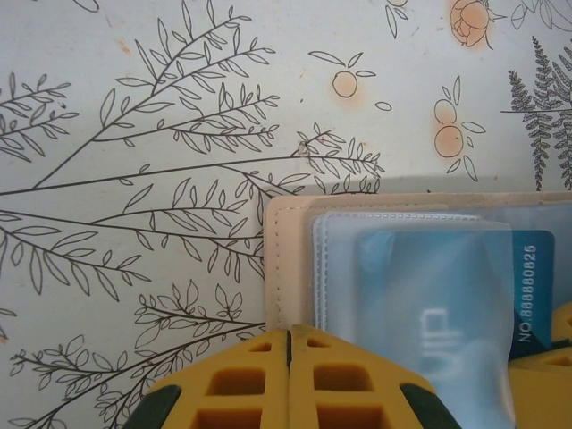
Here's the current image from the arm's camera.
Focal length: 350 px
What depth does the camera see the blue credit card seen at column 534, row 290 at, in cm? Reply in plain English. The blue credit card seen at column 534, row 290 appears at a camera distance of 9.6 cm.
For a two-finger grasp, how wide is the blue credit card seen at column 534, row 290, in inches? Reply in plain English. The real-world width of the blue credit card seen at column 534, row 290 is close to 0.4 in.
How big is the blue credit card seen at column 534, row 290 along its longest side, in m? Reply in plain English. In the real world, the longest dimension of the blue credit card seen at column 534, row 290 is about 0.035 m.
